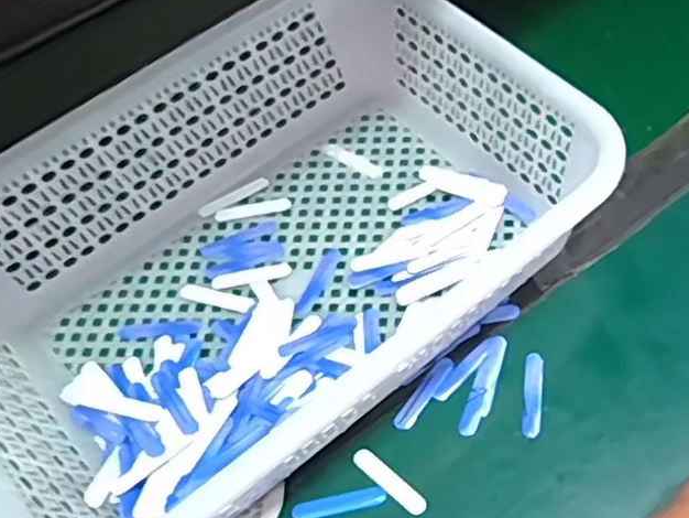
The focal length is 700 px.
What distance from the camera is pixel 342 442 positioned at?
0.400 meters

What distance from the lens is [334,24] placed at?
526 millimetres

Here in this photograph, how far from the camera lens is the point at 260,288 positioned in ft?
1.557

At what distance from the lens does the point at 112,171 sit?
1.646 feet

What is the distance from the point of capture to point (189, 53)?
497 millimetres

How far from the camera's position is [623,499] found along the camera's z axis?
0.343 metres

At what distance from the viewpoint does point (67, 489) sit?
0.381 metres

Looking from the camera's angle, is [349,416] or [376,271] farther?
[376,271]

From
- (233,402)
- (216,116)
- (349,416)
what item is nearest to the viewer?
(349,416)

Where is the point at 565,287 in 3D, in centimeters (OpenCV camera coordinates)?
(13.6, 1.7, 42.0)

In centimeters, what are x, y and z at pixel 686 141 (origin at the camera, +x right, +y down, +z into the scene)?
(23.4, -8.2, 46.4)

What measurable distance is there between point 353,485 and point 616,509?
146mm

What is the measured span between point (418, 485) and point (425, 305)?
0.113 metres

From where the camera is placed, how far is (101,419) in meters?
0.437

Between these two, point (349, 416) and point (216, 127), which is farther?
point (216, 127)

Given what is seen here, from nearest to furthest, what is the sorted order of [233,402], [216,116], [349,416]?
[349,416]
[233,402]
[216,116]

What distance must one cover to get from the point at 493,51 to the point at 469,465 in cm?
24.6

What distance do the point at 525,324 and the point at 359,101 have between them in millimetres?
227

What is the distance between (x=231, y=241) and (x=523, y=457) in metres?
0.245

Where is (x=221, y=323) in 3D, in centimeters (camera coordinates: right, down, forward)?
(-7.2, 4.3, 46.6)

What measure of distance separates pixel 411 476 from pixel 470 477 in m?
0.033

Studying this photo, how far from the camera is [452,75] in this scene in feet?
1.567
